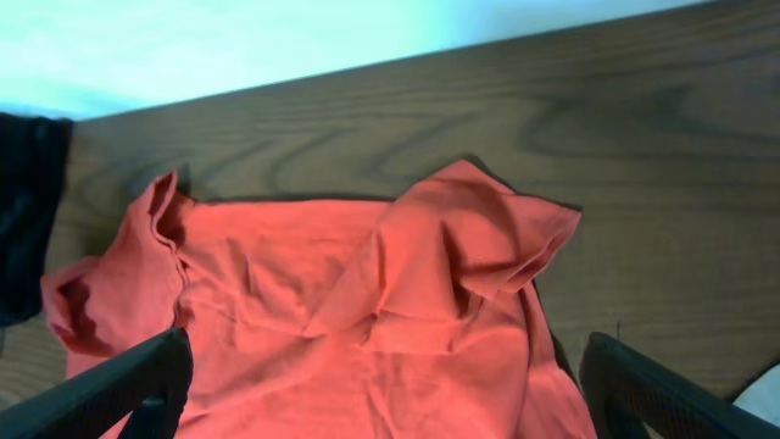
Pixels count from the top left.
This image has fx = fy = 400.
left or right from the gripper to the orange cloth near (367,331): left
